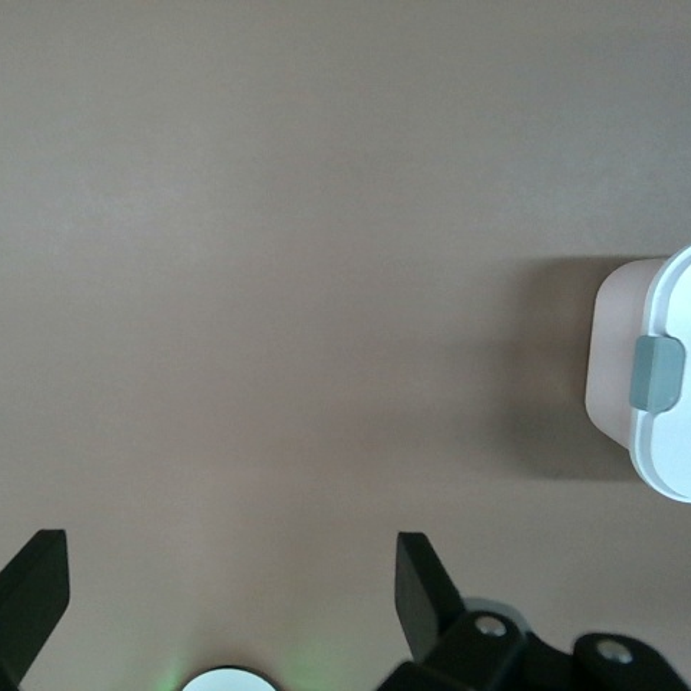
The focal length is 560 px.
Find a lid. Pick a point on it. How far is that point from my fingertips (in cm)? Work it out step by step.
Where the fingertips would meet: pixel (231, 562), depth ≈ 16.4 cm
Lid: pixel (675, 389), depth ≈ 47.2 cm
Ahead = object depth - fingertip depth = 47.2 - 16.4 = 30.8 cm
Right of the fingertips ≈ 36.0 cm
Down from the fingertips ≈ -3.0 cm
Total distance = √(ahead² + right² + down²) = √(30.8² + 36.0² + (-3.0)²) = 47.5 cm
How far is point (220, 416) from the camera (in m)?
0.65
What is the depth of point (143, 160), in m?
0.61
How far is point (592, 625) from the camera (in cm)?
67.6
